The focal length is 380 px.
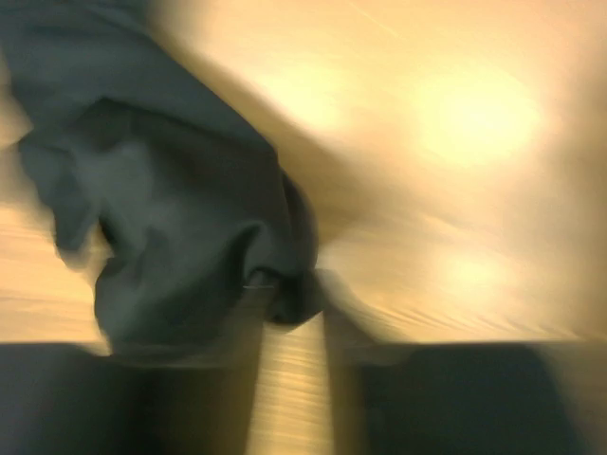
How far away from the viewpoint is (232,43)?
260mm

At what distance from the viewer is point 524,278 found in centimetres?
25.0

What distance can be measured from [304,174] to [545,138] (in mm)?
155

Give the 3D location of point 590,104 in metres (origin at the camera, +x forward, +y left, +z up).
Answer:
(0.220, -0.169, 0.075)

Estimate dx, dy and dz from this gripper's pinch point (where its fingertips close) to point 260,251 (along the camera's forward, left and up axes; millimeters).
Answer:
(77, 22, 6)

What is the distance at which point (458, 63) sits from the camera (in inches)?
9.10

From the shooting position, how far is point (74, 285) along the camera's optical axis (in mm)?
342

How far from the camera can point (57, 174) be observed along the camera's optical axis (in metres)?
0.279

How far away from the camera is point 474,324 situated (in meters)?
0.265

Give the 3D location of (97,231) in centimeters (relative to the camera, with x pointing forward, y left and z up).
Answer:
(27.7, 15.5, -0.1)

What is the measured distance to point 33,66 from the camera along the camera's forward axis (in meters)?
0.271

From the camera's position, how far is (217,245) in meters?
0.231

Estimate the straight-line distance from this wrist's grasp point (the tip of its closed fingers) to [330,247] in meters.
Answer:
0.130

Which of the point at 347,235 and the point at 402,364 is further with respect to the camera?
the point at 347,235

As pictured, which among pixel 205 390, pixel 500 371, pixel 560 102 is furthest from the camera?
pixel 560 102

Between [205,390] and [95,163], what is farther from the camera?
[95,163]

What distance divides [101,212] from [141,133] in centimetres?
6.5

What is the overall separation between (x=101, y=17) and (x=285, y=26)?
131 mm

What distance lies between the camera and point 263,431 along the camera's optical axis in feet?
1.081

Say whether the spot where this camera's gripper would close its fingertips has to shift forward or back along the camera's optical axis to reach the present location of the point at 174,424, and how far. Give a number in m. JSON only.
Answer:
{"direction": "back", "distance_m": 0.092}

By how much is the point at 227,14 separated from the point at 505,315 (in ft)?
0.932

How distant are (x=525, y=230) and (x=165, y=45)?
0.907 ft

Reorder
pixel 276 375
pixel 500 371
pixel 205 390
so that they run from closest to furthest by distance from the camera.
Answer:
pixel 500 371 < pixel 205 390 < pixel 276 375

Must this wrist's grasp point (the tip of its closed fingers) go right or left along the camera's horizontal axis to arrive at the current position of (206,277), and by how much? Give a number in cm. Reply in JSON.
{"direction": "left", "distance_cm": 5.8}

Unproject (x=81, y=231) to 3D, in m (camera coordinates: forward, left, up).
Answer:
(0.283, 0.171, -0.001)

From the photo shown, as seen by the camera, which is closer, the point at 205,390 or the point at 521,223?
the point at 205,390

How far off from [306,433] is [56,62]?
35.1 cm
